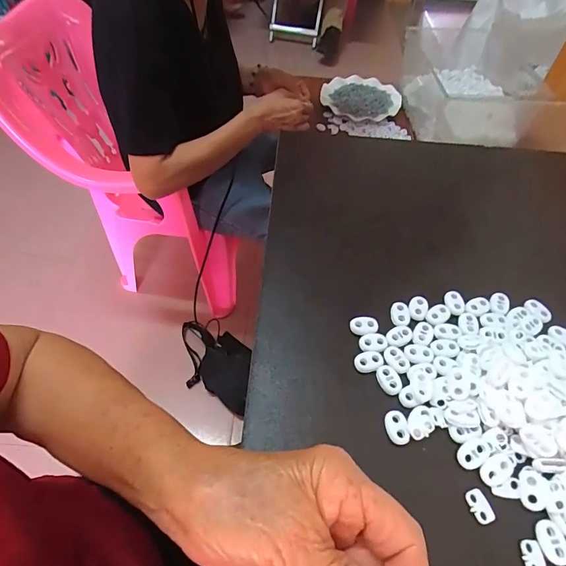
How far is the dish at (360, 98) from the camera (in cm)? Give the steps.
Opposite edges: (320, 92), (401, 105)
Physical size ~ 19.3 cm
Apparent size = sqrt((401 - 320)**2 + (105 - 92)**2) = 82 px
Focal length ~ 390 px
Depth = focal length * physical size / apparent size = 390 * 19.3 / 82 = 91.8 cm
